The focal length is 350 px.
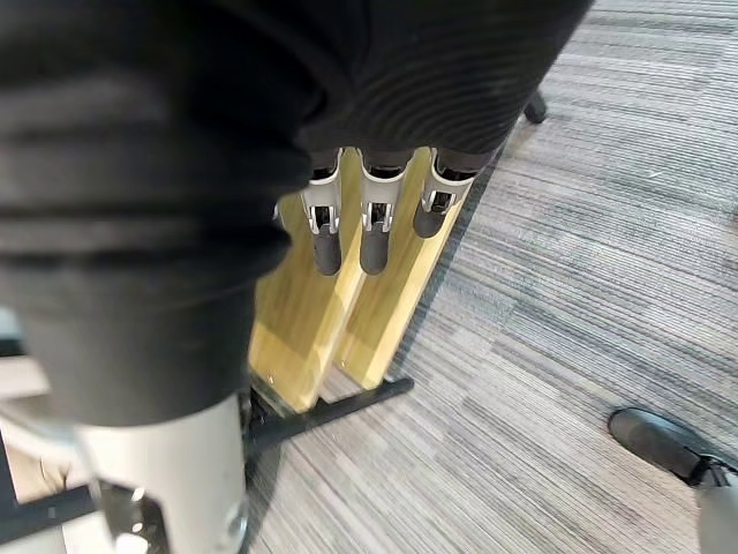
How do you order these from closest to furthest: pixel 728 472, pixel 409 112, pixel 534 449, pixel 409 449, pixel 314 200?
1. pixel 409 112
2. pixel 314 200
3. pixel 728 472
4. pixel 534 449
5. pixel 409 449

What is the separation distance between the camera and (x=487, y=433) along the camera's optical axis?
615 millimetres

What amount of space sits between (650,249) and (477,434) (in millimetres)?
398

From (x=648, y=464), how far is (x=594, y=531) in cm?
13.4

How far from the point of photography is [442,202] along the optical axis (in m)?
0.144

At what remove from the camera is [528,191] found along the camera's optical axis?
0.580m

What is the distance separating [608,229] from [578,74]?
0.808 ft

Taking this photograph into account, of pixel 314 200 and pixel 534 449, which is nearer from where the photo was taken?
pixel 314 200

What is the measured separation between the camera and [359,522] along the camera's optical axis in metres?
0.792

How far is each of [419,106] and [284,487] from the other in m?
1.105

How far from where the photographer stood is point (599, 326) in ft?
1.708

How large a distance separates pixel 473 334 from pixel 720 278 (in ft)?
1.103

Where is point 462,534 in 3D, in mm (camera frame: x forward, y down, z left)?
(638, 456, -192)

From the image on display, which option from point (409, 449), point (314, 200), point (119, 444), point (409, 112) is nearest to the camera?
point (119, 444)

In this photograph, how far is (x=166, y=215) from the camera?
43mm

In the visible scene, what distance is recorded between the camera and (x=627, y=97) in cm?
49.9

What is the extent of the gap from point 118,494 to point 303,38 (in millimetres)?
72

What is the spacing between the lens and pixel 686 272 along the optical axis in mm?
461

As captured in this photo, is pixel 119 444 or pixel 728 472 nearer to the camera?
pixel 119 444

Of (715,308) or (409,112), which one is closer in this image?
(409,112)

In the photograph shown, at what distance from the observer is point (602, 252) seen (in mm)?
518

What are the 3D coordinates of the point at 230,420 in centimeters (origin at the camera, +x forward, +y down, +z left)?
(6.2, 2.4, 2.3)

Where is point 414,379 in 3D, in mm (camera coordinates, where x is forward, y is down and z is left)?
(707, 184, -113)
